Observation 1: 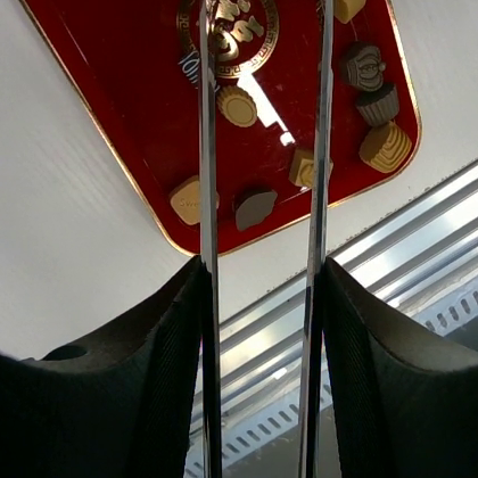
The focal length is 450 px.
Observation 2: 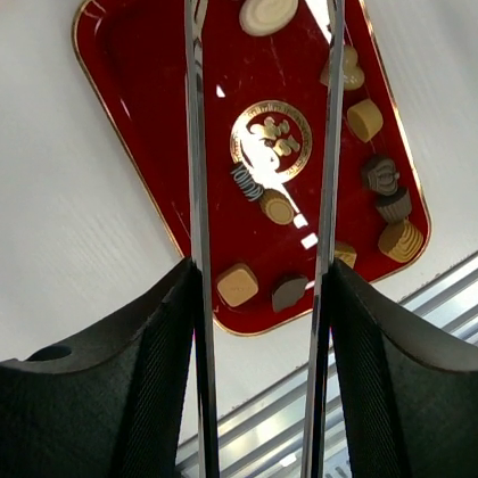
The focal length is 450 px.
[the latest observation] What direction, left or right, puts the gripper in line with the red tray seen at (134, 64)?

left

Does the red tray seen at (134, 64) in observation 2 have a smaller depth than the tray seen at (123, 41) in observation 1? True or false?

false

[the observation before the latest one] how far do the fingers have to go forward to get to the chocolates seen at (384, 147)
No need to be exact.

approximately 11 centimetres

